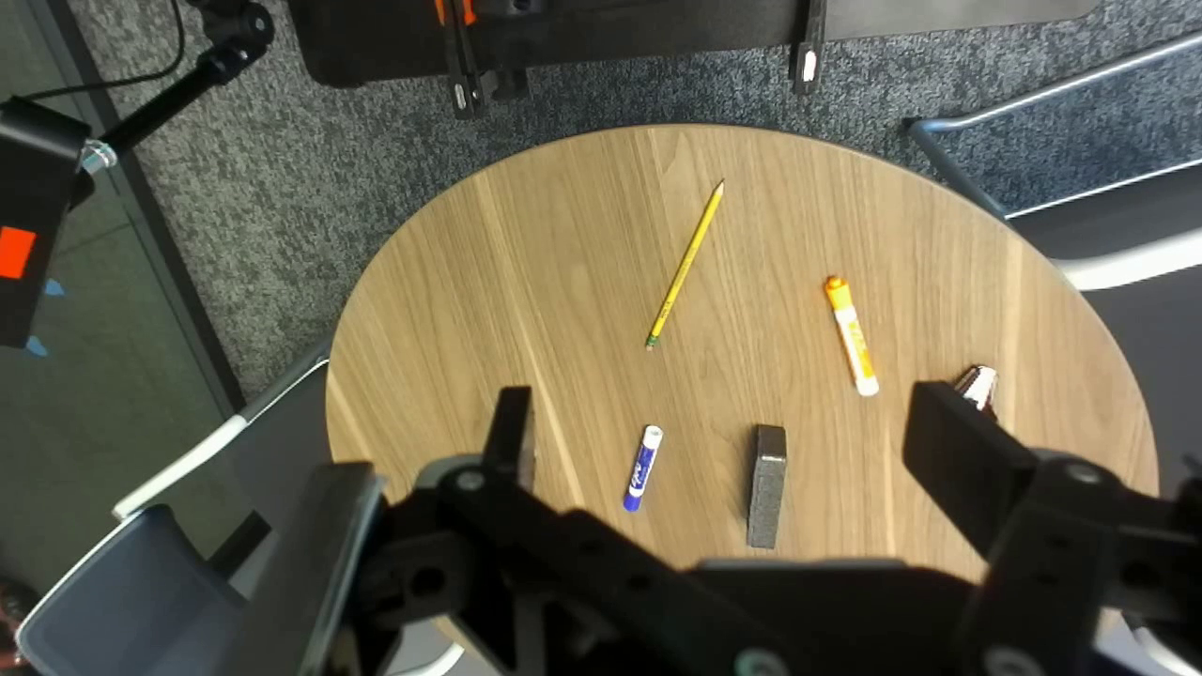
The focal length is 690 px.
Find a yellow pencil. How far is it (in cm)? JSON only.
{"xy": [716, 198], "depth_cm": 61.4}
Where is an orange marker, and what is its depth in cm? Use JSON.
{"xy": [837, 287], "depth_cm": 61.9}
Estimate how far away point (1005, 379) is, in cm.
62.5
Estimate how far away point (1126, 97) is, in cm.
111.4
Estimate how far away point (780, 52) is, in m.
1.188
